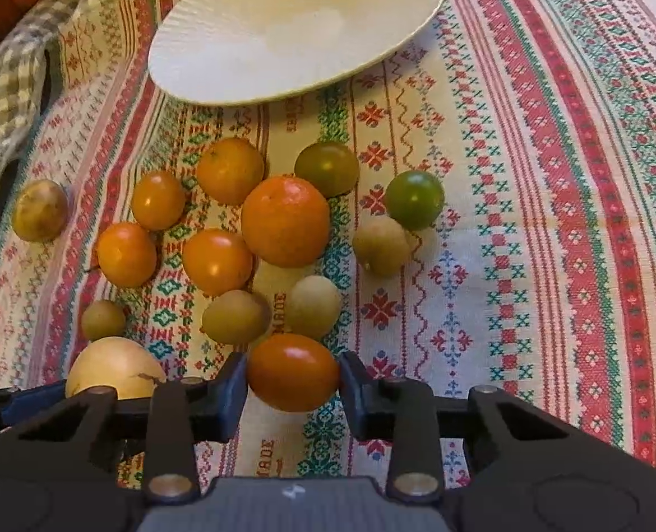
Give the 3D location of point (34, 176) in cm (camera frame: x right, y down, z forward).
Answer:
(-27.9, -8.8, 32.1)

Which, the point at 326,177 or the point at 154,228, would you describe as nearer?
the point at 326,177

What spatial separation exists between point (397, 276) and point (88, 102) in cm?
34.6

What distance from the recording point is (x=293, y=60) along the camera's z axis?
0.257 meters

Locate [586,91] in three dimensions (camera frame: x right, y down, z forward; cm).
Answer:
(16.2, -10.7, 20.5)

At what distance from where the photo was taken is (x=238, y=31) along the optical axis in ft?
0.916

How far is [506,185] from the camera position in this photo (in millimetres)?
194

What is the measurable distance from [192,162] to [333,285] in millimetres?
140

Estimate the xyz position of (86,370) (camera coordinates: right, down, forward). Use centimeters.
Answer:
(-11.1, 4.9, 16.5)

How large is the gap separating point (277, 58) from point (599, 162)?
8.49 inches

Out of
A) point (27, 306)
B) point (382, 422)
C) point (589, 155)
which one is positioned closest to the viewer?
point (382, 422)

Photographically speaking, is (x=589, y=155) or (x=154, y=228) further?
(x=154, y=228)

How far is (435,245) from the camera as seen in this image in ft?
0.634

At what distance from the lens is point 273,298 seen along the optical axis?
205 mm

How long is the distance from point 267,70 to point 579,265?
0.719 ft

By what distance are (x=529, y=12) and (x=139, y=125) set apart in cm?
31.2

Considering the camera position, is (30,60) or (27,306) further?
(30,60)

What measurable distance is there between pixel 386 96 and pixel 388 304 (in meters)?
0.125

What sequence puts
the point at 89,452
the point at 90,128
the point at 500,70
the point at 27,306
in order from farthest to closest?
the point at 90,128
the point at 27,306
the point at 500,70
the point at 89,452

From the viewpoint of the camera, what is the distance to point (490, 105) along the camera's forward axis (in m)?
0.215

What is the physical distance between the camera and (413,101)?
0.224 meters

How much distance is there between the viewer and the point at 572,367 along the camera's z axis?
0.513 ft

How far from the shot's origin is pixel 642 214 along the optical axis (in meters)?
0.170
